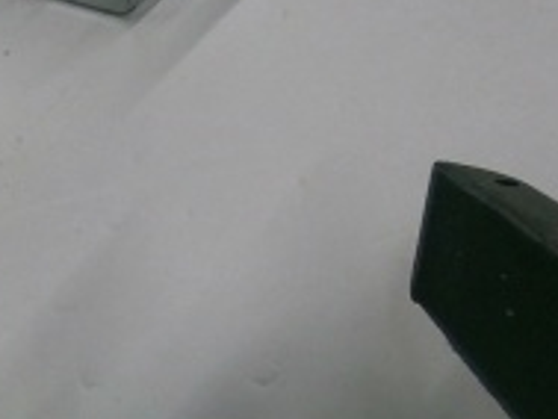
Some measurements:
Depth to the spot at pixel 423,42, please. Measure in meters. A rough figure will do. Around 0.17 meters.
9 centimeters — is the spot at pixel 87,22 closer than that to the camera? Nope.
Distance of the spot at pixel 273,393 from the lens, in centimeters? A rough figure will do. Around 12 centimeters.
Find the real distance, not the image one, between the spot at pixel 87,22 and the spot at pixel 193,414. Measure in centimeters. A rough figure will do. Around 14 centimeters.
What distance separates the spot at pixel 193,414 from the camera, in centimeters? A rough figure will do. Around 12 centimeters.
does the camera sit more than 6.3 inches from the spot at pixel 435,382 Nope.
